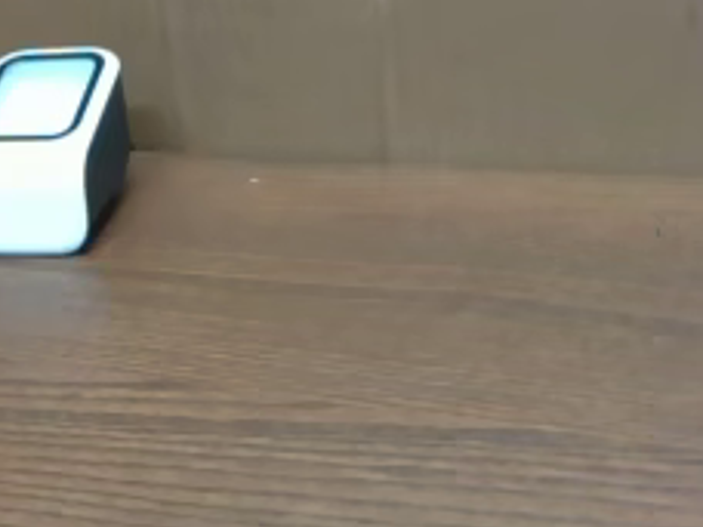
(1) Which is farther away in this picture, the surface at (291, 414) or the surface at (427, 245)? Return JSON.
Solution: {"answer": "surface at (427, 245)"}
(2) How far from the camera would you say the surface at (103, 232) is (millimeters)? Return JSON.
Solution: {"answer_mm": 591}
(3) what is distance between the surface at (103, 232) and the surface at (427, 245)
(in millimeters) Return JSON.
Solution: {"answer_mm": 192}
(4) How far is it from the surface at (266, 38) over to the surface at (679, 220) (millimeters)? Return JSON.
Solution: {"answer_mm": 275}
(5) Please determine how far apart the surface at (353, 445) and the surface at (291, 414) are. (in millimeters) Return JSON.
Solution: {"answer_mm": 33}
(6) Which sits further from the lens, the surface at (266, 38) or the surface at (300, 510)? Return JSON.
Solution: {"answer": "surface at (266, 38)"}
